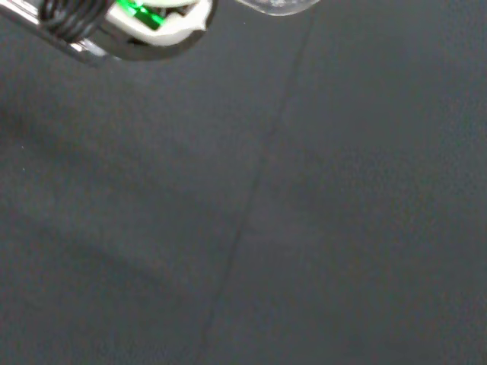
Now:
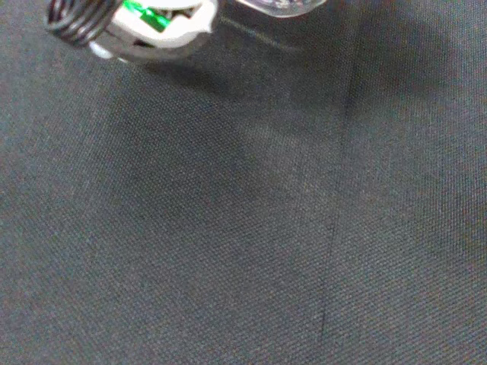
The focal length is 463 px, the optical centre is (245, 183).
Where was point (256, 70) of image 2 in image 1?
[204, 217]
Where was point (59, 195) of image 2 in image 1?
[126, 256]
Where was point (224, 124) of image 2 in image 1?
[188, 239]
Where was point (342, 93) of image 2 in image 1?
[234, 234]
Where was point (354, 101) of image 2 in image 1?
[237, 238]
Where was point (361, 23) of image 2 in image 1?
[248, 204]
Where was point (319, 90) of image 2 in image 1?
[226, 231]
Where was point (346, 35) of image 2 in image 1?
[241, 209]
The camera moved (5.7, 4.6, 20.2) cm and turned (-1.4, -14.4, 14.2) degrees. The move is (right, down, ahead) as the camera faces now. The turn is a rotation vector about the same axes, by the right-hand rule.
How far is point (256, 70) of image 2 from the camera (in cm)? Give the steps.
Same point in image 1: (204, 217)
Lens distortion: small
Corrected for the turn = (204, 217) rotated by (1.4, 14.4, -14.2) degrees = (328, 201)
Shift in y = 201 - 70 = 131 px
Pixels from centre = 201 - 183 = 18 px
Depth = (focal length × move down - pixels from centre × move ahead) / shift = (463 × 4.6 - 18 × 20.2) / 131 = (2129.8 - 363.6) / 131 = 1766.2 / 131 = 13.5 cm
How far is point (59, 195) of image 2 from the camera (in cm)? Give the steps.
Same point in image 1: (126, 256)
Lens distortion: small
Corrected for the turn = (126, 256) rotated by (1.4, 14.4, -14.2) degrees = (263, 255)
Shift in x = 263 - 59 = 204 px
Pixels from centre = 263 - 245 = 18 px
Depth = (focal length × move right - pixels from centre × move ahead) / shift = (463 × 5.7 - 18 × 20.2) / 204 = (2639.1 - 363.6) / 204 = 2275.5 / 204 = 11.2 cm
